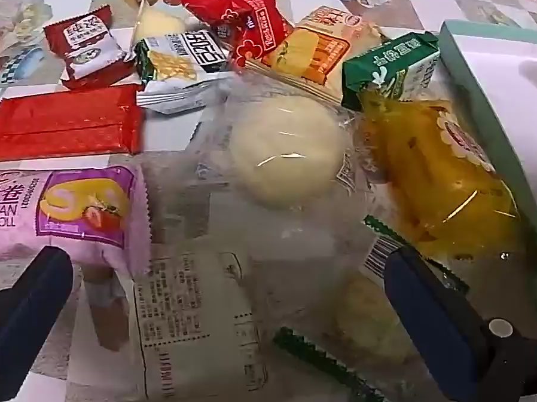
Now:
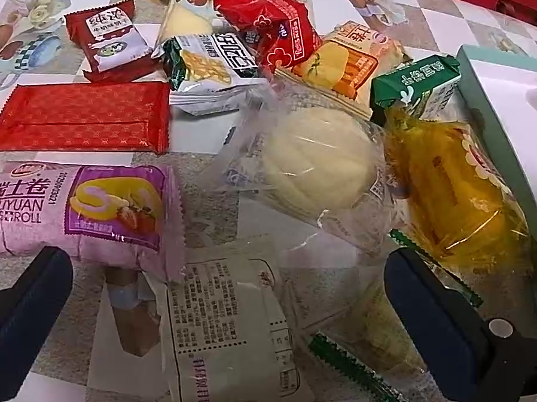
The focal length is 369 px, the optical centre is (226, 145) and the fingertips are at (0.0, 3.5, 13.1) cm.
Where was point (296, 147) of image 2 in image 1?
[260, 138]
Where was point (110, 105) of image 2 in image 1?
[86, 111]
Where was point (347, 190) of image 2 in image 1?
[314, 178]
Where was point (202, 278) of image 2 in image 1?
[168, 273]
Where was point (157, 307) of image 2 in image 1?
[127, 302]
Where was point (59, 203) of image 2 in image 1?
[31, 207]
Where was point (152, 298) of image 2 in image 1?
[124, 295]
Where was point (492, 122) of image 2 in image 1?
[479, 98]
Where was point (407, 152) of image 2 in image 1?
[385, 135]
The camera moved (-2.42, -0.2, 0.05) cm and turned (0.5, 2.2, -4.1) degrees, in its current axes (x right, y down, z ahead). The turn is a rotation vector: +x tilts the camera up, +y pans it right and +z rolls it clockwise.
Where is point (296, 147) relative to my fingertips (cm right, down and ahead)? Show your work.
Same point in image 1: (260, 138)
Lens distortion: small
With the camera's turn undone = (260, 138) rotated by (-0.5, -2.2, 4.1) degrees = (246, 143)
Shift in x = 246 - 296 = -50 px
Pixels from centre = 246 - 226 = 20 px
Depth = (focal length * move right - pixels from centre * move ahead) / shift = (369 * (-2.42) - 20 * 0.05) / (-50) = (-892.98 - 1) / (-50) = -893.98 / (-50) = 17.9 cm
Right of the camera = (x - centre x) * depth / focal length = (296 - 226) * 17.9 / 369 = 3.4 cm
Down from the camera = (y - centre y) * depth / focal length = (147 - 145) * 17.9 / 369 = 0.1 cm
Offset = (right, down, depth) - fingertips = (3.4, 0.1, 17.9) - (0.0, 3.5, 13.1) = (3.4, -3.4, 4.8) cm
If I closed now, would that point be between the fingertips? no
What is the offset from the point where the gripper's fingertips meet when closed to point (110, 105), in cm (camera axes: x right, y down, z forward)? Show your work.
Same point in image 1: (86, 111)
Lens distortion: too large to triangulate
Depth ~ 21.7 cm
Right of the camera ~ -7.1 cm
Down from the camera ~ -2.4 cm
Offset = (right, down, depth) - fingertips = (-7.1, -2.4, 21.7) - (0.0, 3.5, 13.1) = (-7.1, -5.9, 8.6) cm
If I closed now, would that point be between the fingertips? no
